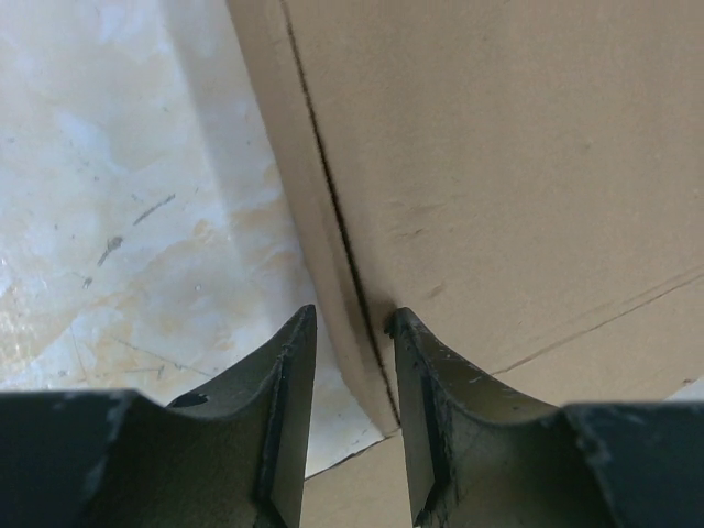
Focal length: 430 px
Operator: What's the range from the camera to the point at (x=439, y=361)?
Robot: 0.10 metres
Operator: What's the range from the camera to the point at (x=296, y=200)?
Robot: 0.18 metres
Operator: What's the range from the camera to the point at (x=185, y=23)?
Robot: 0.16 metres
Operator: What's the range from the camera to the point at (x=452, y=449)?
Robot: 0.06 metres
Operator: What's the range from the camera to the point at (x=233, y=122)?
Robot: 0.18 metres
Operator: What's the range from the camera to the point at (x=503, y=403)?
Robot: 0.07 metres
